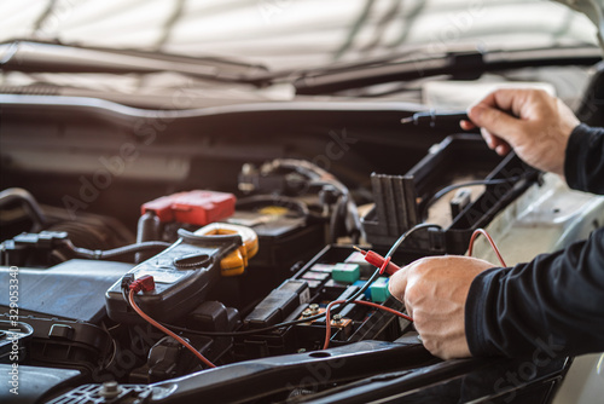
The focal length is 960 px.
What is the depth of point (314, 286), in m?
1.165
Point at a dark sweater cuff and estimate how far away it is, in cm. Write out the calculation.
Position in the image: (481, 312)
Opposite edges: (476, 356), (487, 270)
Size in the image = sqrt((487 - 476)^2 + (356 - 270)^2) = 87 px
Actual size: about 8.3 cm
Distance = focal length * actual size / size in the image = 960 * 8.3 / 87 = 91.6 cm
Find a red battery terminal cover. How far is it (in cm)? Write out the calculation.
Position in the image: (192, 207)
Opposite edges: (140, 209), (234, 203)
Size in the image = sqrt((234 - 140)^2 + (209 - 203)^2) = 94 px
Actual size: about 13.1 cm
Distance = focal length * actual size / size in the image = 960 * 13.1 / 94 = 133.8 cm
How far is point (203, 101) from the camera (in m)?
1.849
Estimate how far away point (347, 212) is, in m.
1.378
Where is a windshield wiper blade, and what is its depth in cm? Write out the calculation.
Position in the image: (441, 68)
Opposite edges: (294, 82), (600, 51)
Size in the image = sqrt((600 - 294)^2 + (82 - 51)^2) = 308 px
Actual size: about 54.5 cm
Distance = focal length * actual size / size in the image = 960 * 54.5 / 308 = 169.9 cm
